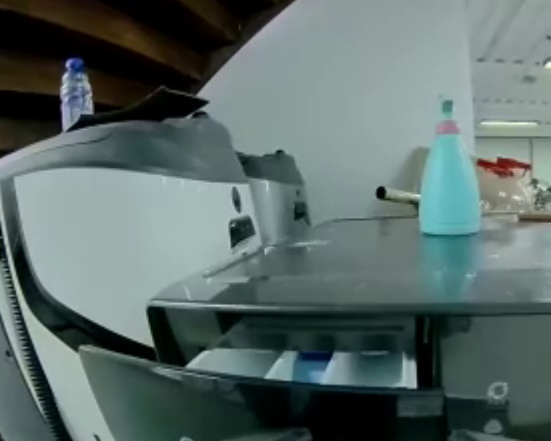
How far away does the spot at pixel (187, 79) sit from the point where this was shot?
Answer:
~172cm
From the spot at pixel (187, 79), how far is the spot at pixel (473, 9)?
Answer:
~261cm
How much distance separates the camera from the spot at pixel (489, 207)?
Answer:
~78cm
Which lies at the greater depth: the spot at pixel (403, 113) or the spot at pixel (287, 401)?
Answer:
the spot at pixel (403, 113)
